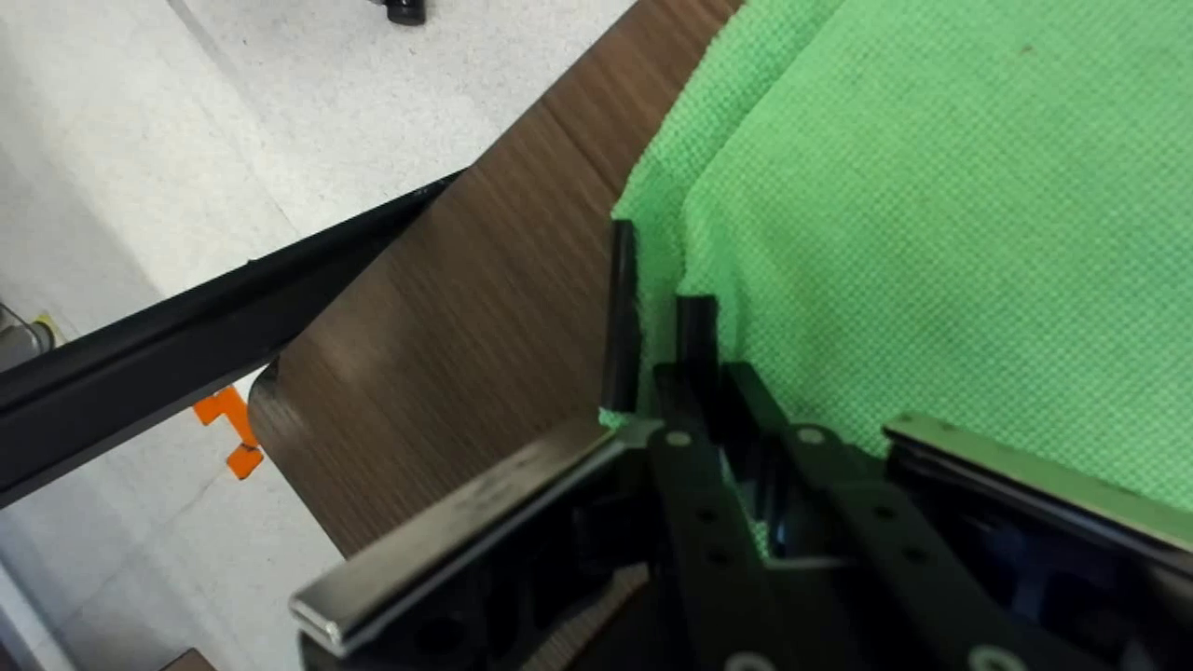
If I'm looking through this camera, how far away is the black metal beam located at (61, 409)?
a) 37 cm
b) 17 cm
b
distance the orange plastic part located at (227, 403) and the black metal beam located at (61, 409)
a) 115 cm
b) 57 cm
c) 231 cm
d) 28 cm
a
